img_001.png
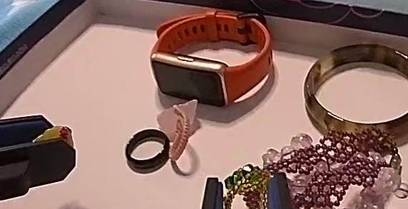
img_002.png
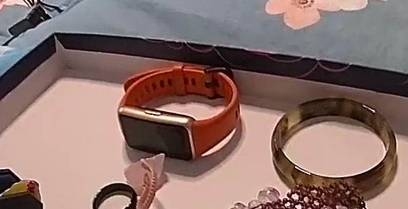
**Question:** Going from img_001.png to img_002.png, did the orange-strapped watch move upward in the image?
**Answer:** No

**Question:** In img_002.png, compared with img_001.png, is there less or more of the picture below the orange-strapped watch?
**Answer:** Less

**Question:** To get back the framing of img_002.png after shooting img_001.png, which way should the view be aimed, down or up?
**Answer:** Up

